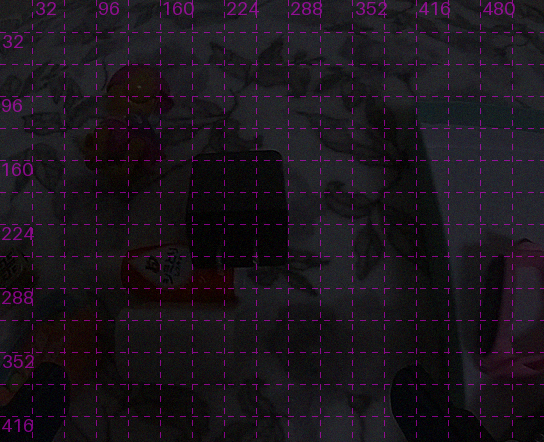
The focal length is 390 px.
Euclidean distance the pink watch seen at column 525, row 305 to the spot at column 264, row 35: 23.4 centimetres
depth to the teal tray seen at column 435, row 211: 15.1 centimetres
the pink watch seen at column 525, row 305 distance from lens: 15.0 centimetres
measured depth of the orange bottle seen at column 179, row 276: 15.4 centimetres
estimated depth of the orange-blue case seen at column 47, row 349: 13.8 centimetres
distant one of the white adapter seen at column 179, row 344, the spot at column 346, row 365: the spot at column 346, row 365
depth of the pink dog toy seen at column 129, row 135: 19.5 centimetres
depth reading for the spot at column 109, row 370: 15.3 centimetres
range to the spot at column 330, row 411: 14.0 centimetres
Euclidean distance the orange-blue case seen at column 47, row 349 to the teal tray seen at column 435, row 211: 17.3 centimetres
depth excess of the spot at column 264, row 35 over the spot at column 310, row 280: 8.8 centimetres
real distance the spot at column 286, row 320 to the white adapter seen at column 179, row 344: 5.6 centimetres
